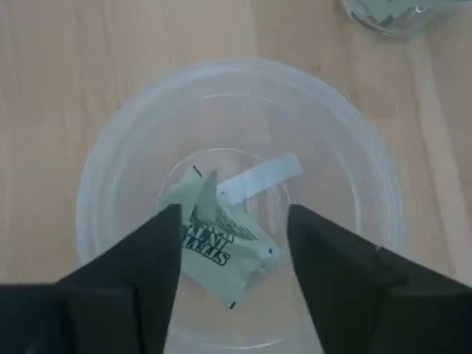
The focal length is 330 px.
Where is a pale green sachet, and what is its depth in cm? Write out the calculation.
Position in the image: (228, 248)
Edges: (171, 188), (247, 279)
Size in pixels = sqrt((247 - 171)^2 + (279 - 188)^2) = 119 px
Physical size ≈ 5.5 cm
Depth = focal length * physical size / size in pixels = 330 * 5.5 / 119 = 15.3 cm
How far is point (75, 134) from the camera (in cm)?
15.8
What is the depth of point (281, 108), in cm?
13.1
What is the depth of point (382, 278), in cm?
6.1
